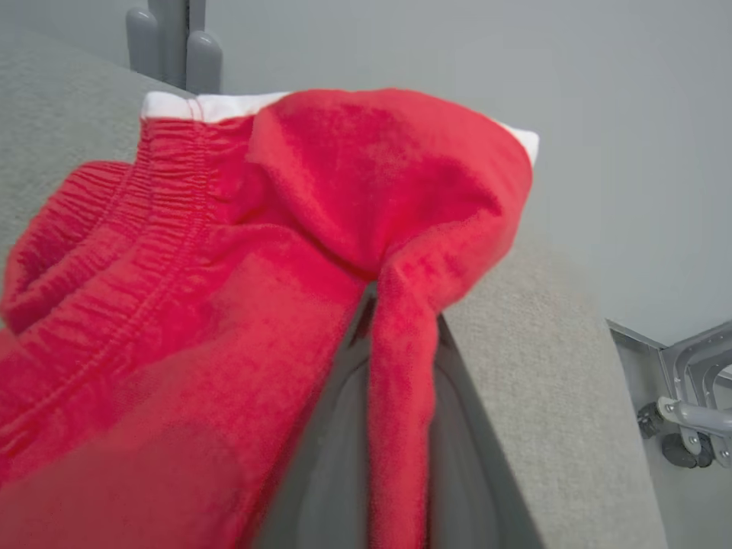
pixel (x=94, y=92) depth ... 20 centimetres
camera depth of pixel (x=564, y=79) ... 40 centimetres
3D distance between pixel (x=526, y=87) and pixel (x=564, y=79) ... 4 centimetres
real distance pixel (x=299, y=63) to pixel (x=94, y=92) ... 29 centimetres
distant one of pixel (x=67, y=106), pixel (x=299, y=63) ... pixel (x=299, y=63)
which nearer pixel (x=426, y=25) or pixel (x=528, y=421) ... pixel (x=528, y=421)
range to pixel (x=526, y=87) ... 41 centimetres
